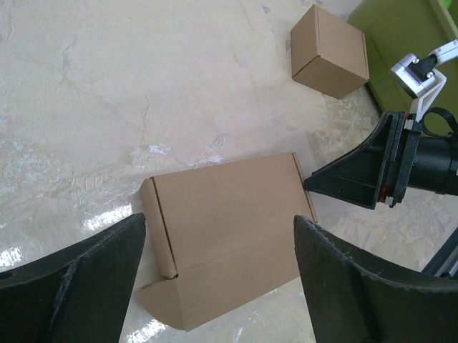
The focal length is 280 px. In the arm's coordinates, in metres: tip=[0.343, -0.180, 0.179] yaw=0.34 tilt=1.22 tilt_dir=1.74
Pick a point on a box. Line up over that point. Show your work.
Box: pixel (229, 236)
Where the gripper would land: (167, 240)
Error right in the picture ≈ 0.061 m
Error up in the picture ≈ 0.006 m
Picture right, in the arm's axes = (cos(yaw), sin(yaw)) = (cos(0.34), sin(0.34)) = (0.943, 0.333)
Picture up, in the arm's axes = (-sin(yaw), cos(yaw)) = (-0.333, 0.943)
Move = error right · picture right + error up · picture up = 0.061 · (0.943, 0.333) + 0.006 · (-0.333, 0.943) = (0.056, 0.026) m
Goal = tip + move = (0.343, -0.180) + (0.056, 0.026) = (0.399, -0.154) m
Distance to move = √(0.056² + 0.026²) = 0.062 m
Already lined up (within 0.02 m)? 0.062 ≥ 0.02, so no
